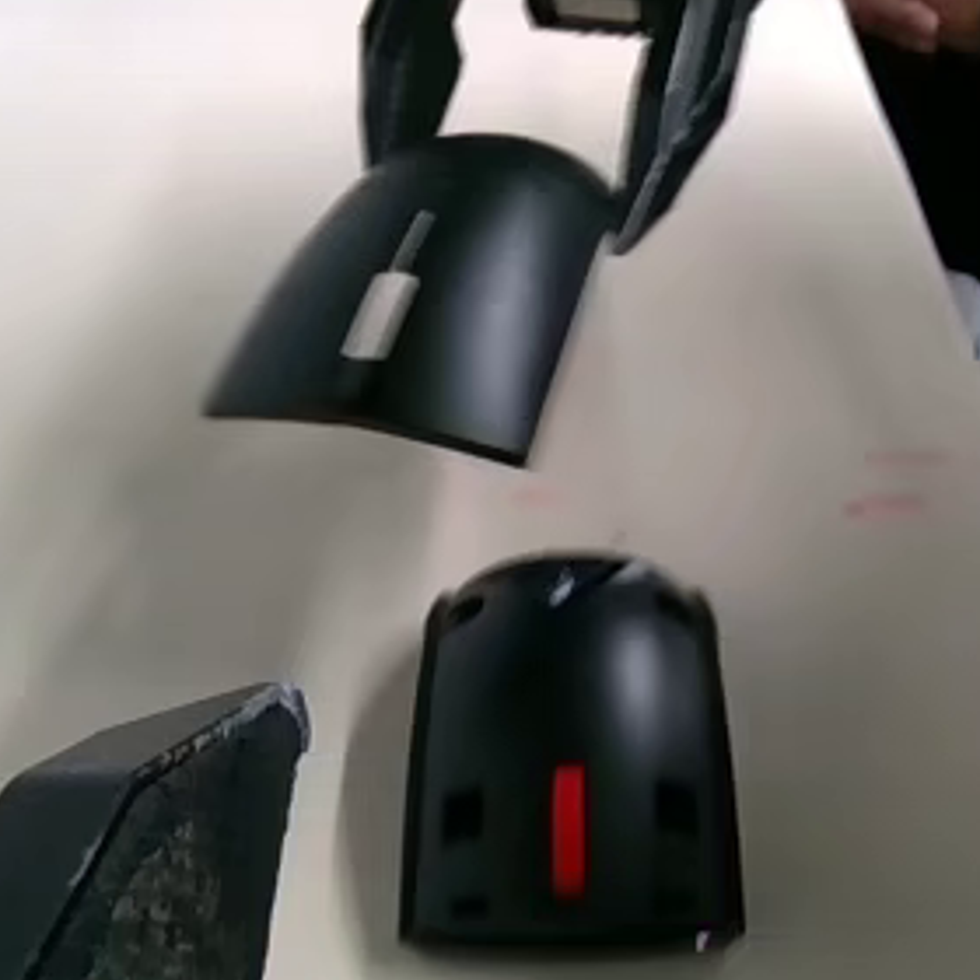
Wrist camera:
breadth of the glossy mouse cover located at column 575, row 757	0.06 m.
the glossy mouse cover located at column 575, row 757 depth from viewpoint	0.24 m.
